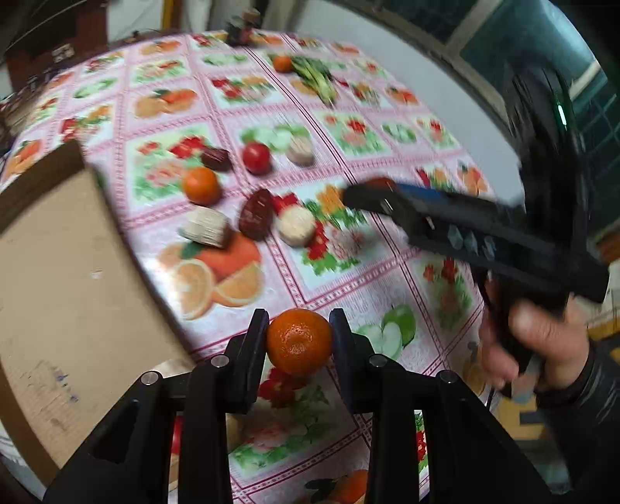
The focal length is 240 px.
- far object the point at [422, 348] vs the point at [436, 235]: the point at [422, 348]
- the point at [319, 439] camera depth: 15.4 centimetres
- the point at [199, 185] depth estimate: 18.4 centimetres
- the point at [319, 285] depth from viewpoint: 20.6 centimetres
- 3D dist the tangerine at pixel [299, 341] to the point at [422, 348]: 18.1 centimetres
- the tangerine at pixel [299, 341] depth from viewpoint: 10.3 centimetres
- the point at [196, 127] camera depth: 23.4 centimetres
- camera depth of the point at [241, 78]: 29.8 centimetres
